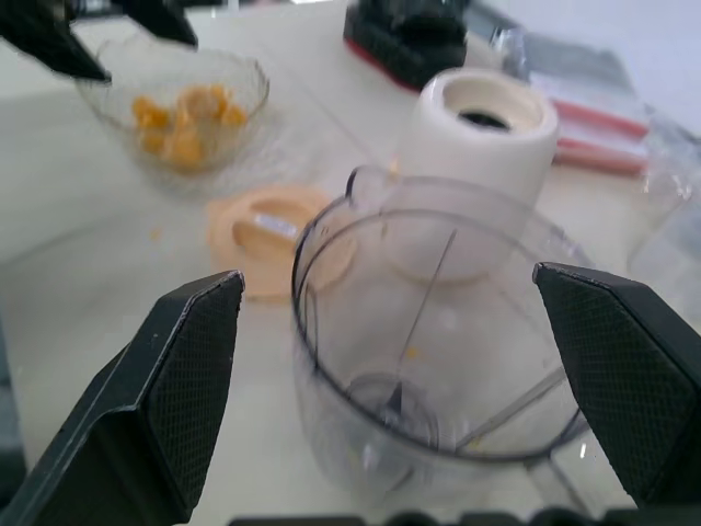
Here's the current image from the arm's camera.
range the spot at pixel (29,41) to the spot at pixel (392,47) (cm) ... 47.2
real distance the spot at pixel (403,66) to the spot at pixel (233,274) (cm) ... 57.0
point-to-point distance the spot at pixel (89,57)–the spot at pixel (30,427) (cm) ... 23.4
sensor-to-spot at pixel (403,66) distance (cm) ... 58.9
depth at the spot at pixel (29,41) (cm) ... 20.9
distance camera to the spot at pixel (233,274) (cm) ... 9.6
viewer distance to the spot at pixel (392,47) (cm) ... 58.6
